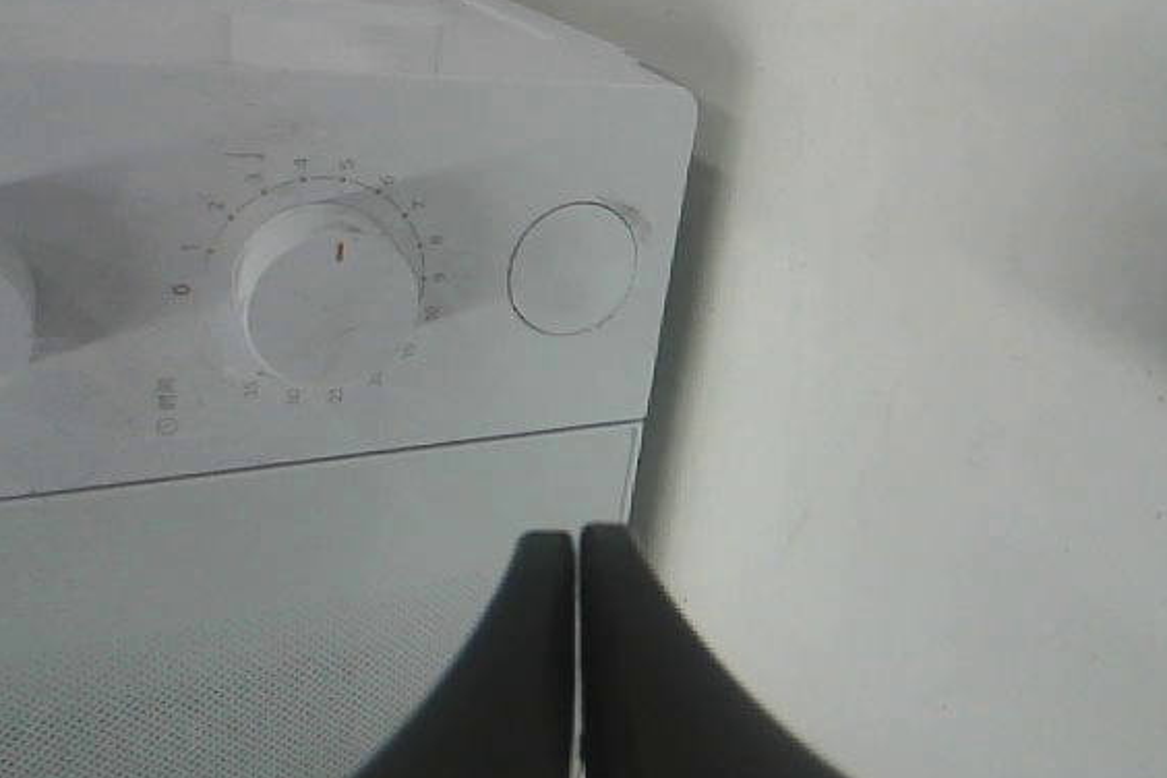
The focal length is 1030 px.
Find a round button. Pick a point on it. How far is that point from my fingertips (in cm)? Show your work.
Where the fingertips would meet: at (561, 599), depth ≈ 12.0 cm
Round button: at (574, 261), depth ≈ 25.0 cm
Ahead = object depth - fingertip depth = 25.0 - 12.0 = 13.0 cm
Right of the fingertips ≈ 0.3 cm
Down from the fingertips ≈ -4.8 cm
Distance = √(ahead² + right² + down²) = √(13.0² + 0.3² + (-4.8)²) = 13.9 cm
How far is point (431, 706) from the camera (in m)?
0.078
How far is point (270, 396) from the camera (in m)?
0.234
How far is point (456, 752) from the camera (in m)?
0.071
